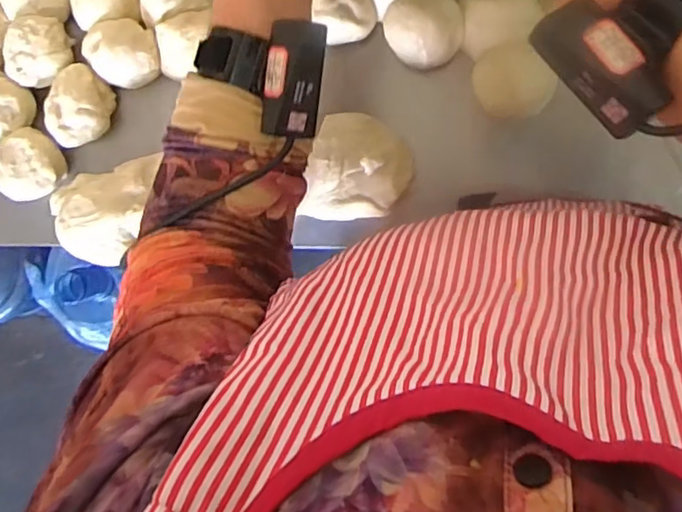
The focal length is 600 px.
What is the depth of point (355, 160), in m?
0.527
